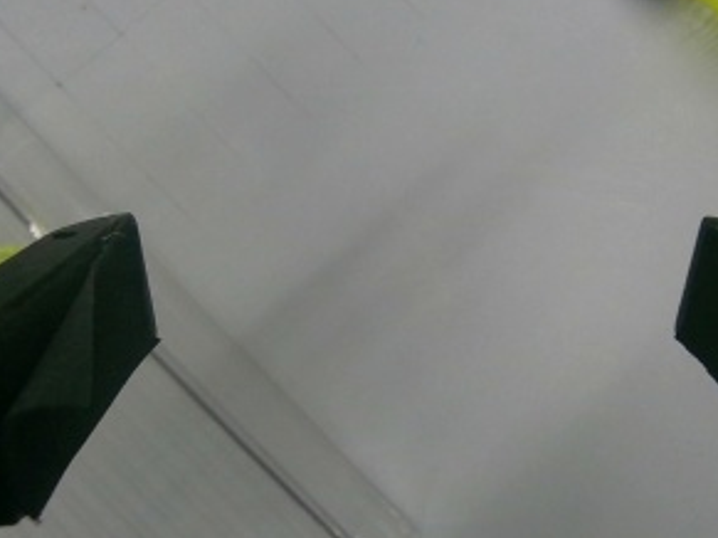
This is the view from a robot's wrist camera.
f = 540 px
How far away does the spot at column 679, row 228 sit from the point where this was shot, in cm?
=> About 20.8 cm.
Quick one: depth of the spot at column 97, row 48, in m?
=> About 0.209 m.
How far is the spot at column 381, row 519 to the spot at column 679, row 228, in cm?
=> About 16.4 cm.
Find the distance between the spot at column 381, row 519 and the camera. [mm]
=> About 199 mm.
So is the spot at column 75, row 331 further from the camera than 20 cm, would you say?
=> Nope.
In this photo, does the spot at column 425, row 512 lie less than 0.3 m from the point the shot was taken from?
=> Yep.
